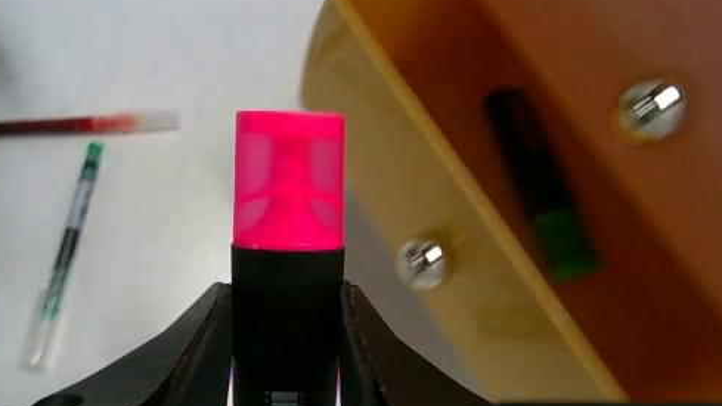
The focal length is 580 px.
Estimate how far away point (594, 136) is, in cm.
21.4
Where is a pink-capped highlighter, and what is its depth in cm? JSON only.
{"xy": [290, 152], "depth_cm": 13.6}
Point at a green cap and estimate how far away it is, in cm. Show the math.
Position in the image: (566, 247)
Edge pixels: (550, 212), (579, 277)
Size in pixels = sqrt((579 - 550)^2 + (277 - 212)^2) = 71 px
Actual size: about 3.3 cm
Depth = focal length * actual size / size in pixels = 580 * 3.3 / 71 = 27.0 cm
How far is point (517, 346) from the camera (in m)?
0.216
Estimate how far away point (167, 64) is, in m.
0.404
